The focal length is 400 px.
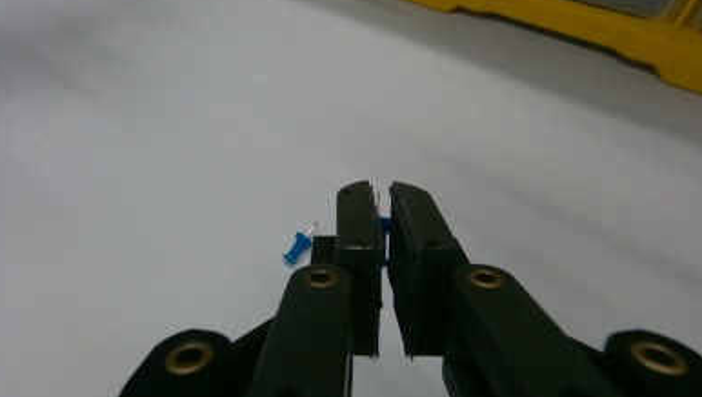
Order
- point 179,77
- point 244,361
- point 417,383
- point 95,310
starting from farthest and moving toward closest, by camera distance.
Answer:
point 179,77, point 95,310, point 417,383, point 244,361

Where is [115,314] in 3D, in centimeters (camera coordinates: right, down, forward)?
(-10.0, 4.9, 16.7)

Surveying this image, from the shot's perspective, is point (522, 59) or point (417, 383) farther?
point (522, 59)

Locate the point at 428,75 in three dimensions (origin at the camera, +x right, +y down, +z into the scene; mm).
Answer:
(48, -76, 243)

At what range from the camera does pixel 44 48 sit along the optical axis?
0.963 ft

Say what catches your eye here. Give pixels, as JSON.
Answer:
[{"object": "small blue push pin", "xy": [384, 224]}]

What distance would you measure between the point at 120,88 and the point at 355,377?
0.23 m

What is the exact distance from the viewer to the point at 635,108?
0.22 metres

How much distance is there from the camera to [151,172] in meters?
0.21

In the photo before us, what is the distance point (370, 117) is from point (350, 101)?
19mm

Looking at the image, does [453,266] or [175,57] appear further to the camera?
[175,57]

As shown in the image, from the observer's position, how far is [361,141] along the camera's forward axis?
0.21 metres

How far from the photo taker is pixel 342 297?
0.218ft

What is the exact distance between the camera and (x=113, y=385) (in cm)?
15.0

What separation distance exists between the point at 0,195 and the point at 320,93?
7.27 inches

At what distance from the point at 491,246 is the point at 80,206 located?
0.20 metres

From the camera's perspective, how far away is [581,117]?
0.21 metres

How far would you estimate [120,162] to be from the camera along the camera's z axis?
218mm
